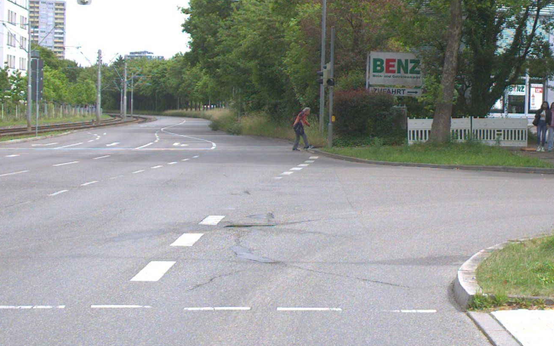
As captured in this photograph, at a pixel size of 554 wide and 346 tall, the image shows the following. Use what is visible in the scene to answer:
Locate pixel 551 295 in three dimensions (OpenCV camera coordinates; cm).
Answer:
(213, 95, 1131)

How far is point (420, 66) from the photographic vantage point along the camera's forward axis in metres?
55.0

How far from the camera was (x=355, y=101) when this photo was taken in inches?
2097

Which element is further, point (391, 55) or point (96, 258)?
point (391, 55)

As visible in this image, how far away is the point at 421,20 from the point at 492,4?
3136 millimetres

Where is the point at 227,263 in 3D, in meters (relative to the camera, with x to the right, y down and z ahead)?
(-0.48, 0.88, 14.22)

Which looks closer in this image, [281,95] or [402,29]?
[402,29]

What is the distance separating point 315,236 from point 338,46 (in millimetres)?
41929

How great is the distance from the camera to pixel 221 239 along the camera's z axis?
1666cm

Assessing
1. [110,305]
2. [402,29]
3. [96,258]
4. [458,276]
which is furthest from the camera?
[402,29]

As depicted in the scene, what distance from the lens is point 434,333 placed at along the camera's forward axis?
1026 centimetres

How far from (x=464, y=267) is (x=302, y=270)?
1.63 m

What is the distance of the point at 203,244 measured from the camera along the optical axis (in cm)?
1603

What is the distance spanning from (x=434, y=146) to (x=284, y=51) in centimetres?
2460

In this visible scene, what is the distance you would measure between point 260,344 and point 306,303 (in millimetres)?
1923

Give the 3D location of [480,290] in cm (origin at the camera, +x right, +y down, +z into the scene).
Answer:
(161, 92, 1153)

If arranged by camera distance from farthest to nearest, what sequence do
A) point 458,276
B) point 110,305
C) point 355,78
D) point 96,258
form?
point 355,78 > point 96,258 > point 458,276 > point 110,305

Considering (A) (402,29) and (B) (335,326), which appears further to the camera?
(A) (402,29)

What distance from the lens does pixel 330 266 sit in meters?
14.1

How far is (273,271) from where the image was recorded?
13762 millimetres

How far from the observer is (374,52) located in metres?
59.4

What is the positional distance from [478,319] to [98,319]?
2.80m

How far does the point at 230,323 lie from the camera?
1050cm
